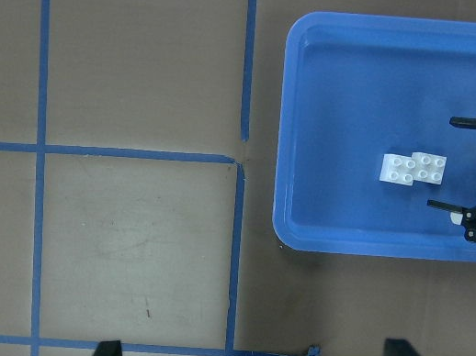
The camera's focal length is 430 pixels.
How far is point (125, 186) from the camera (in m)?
0.513
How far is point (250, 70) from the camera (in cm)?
50.1
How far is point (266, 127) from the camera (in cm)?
50.5
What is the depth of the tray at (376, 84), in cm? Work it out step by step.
Physical span ≈ 26.3 cm
Edge pixels: (391, 256), (407, 18)
Span in the image = √((407 - 391)² + (256 - 18)²) = 239 px
Depth = focal length · physical span / span in the image = 430 · 26.3 / 239 = 47.3 cm
